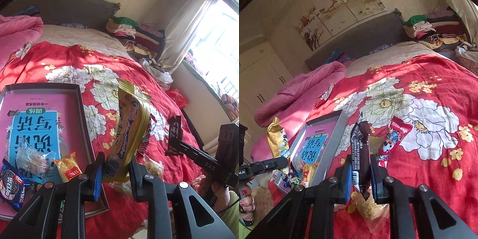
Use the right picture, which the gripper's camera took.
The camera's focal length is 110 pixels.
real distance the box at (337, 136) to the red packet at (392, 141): 0.180 m
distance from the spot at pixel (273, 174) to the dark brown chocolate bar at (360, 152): 0.534 m
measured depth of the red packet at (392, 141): 0.169 m
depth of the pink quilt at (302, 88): 0.819 m
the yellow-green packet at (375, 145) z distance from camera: 0.195 m
